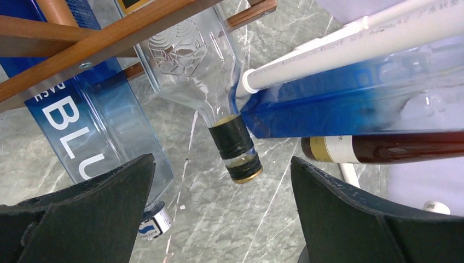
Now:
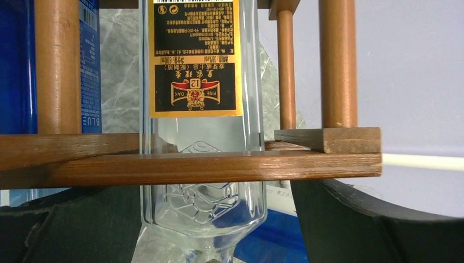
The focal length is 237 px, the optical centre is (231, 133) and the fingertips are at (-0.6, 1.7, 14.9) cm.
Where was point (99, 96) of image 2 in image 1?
[97, 23]
